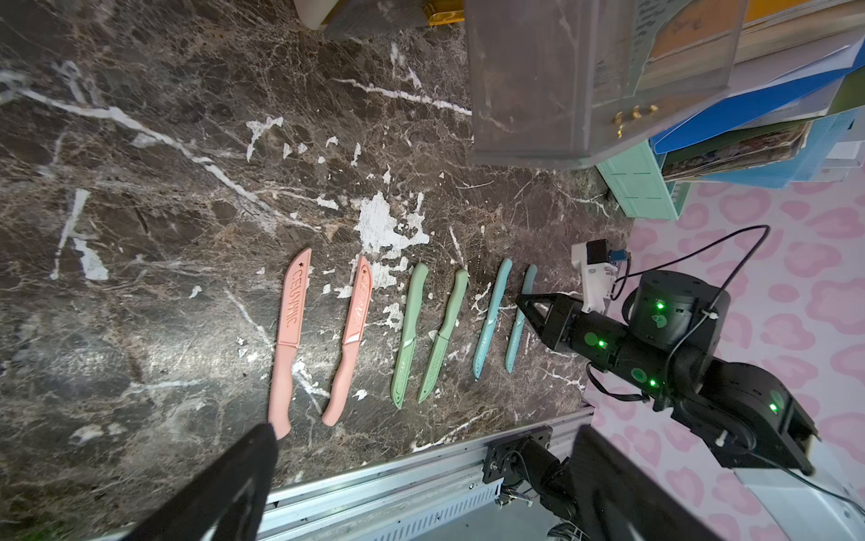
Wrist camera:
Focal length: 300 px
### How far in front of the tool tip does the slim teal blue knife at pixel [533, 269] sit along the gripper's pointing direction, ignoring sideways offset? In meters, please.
0.366 m.

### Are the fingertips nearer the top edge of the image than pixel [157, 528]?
Yes.

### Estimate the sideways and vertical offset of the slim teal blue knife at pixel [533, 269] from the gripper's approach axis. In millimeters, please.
Right: 176 mm / down: 128 mm.

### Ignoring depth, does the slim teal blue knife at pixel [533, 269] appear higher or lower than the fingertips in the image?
Higher.

